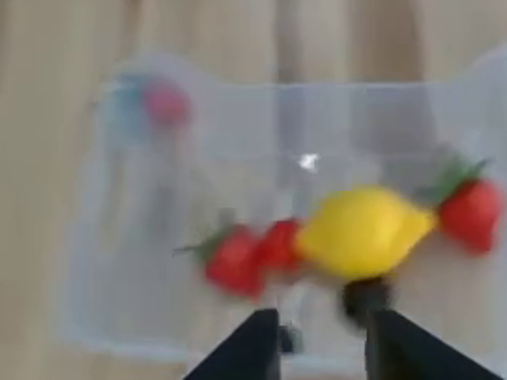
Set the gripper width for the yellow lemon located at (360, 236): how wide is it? 4.9 centimetres
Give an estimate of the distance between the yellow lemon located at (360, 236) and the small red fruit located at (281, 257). 4.3 centimetres
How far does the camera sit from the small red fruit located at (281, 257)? 30.1 centimetres
